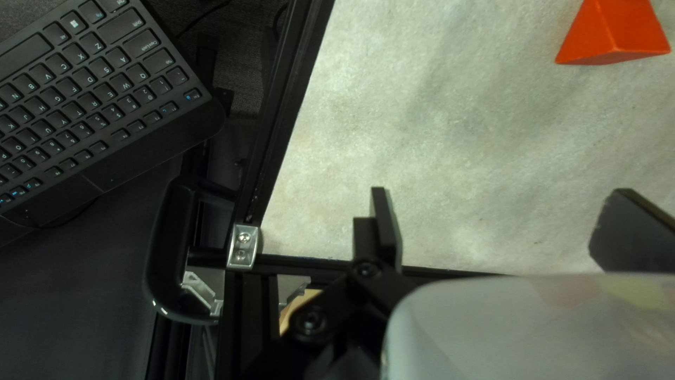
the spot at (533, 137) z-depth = 28.2 centimeters
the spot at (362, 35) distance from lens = 20.7 centimeters
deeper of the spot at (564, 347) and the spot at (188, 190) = the spot at (188, 190)
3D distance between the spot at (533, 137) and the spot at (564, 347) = 25.0 centimeters
